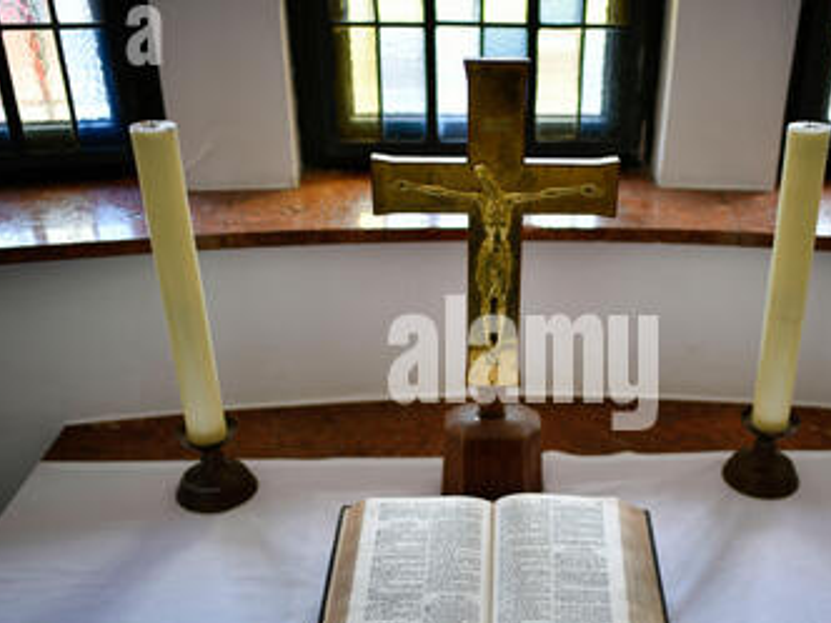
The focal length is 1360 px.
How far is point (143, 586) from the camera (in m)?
1.683
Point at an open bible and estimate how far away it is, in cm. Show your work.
Position in the image: (494, 586)
Opposite edges: (329, 586), (659, 584)
Size in the image = √((659 − 329)² + (586 − 584)²) = 330 px
Actual size ≈ 38.6 cm
Depth = focal length × actual size ÷ size in the image = 1360 × 38.6 ÷ 330 = 159.1 cm
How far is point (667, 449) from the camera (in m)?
2.001
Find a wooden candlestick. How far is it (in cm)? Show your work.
Position in the image: (216, 479)
Opposite edges: (206, 511), (229, 419)
Size in the image = √((229 − 206)² + (511 − 419)²) = 95 px
Actual size ≈ 12.8 cm
Depth = focal length × actual size ÷ size in the image = 1360 × 12.8 ÷ 95 = 183.2 cm
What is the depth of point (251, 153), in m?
2.129
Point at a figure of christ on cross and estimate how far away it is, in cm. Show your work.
Position in the image: (494, 206)
Opposite edges: (491, 386), (496, 61)
Size in the image = √((496 − 491)² + (386 − 61)²) = 325 px
Actual size ≈ 41.5 cm
Depth = focal length × actual size ÷ size in the image = 1360 × 41.5 ÷ 325 = 173.7 cm
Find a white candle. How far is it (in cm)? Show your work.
Position in the image: (178, 278)
Opposite edges: (151, 121), (209, 444)
Size in the image = √((209 − 151)² + (444 − 121)²) = 328 px
Actual size ≈ 40.9 cm
Depth = focal length × actual size ÷ size in the image = 1360 × 40.9 ÷ 328 = 169.6 cm
